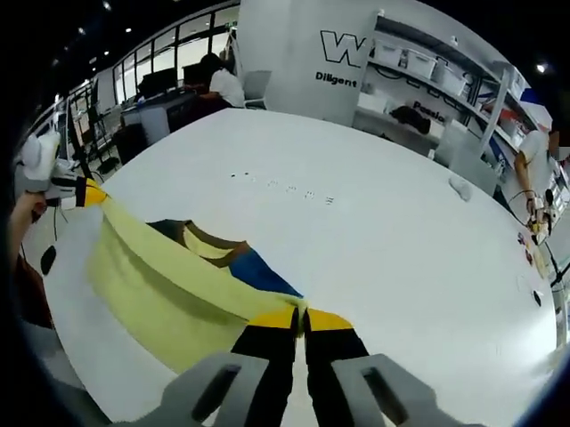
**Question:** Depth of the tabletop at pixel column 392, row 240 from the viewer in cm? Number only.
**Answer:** 32.6

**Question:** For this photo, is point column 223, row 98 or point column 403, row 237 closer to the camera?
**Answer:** point column 403, row 237

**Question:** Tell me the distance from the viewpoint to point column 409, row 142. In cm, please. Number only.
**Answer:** 158.9

